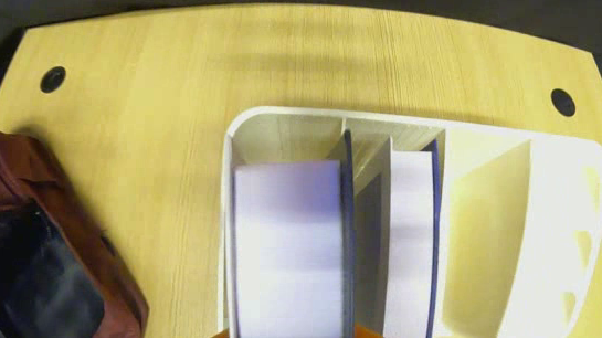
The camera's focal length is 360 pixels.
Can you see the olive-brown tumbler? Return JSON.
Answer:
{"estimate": false}
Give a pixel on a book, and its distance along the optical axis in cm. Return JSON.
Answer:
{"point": [287, 300], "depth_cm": 10.2}
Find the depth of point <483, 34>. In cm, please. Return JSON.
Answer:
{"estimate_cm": 46.7}
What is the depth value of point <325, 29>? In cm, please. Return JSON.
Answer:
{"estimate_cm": 47.1}
